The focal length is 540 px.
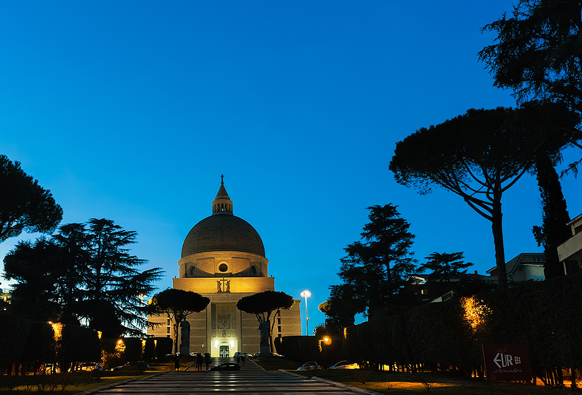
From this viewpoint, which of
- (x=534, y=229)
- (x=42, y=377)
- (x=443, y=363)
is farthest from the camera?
(x=534, y=229)

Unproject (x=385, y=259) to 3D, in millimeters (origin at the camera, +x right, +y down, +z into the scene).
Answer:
(7818, 5396, 47382)

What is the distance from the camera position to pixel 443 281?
161 feet

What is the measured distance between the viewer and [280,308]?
66600mm

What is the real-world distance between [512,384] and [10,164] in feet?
94.7

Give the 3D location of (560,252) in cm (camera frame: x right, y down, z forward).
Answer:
(1914, 414, 4183)

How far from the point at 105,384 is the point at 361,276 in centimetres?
2934

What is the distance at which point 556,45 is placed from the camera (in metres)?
19.3

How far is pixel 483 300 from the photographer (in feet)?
67.9

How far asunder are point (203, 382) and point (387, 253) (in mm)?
25941

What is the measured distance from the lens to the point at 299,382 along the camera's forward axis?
24.2 meters

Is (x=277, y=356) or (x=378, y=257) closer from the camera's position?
(x=378, y=257)

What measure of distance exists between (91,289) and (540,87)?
37.7 metres

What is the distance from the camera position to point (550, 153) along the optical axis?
25.7 m

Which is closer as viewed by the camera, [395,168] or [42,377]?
[42,377]

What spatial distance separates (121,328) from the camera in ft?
148

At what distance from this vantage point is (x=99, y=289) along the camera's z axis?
1775 inches

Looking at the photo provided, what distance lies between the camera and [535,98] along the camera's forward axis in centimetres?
1994

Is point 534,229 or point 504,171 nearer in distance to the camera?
point 504,171

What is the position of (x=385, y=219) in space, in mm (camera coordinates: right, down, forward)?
(7795, 2034, 47600)

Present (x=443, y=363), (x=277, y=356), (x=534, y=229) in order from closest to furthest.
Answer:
(x=443, y=363) < (x=534, y=229) < (x=277, y=356)

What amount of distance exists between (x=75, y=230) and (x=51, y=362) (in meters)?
17.1

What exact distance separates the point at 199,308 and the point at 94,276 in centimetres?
1922
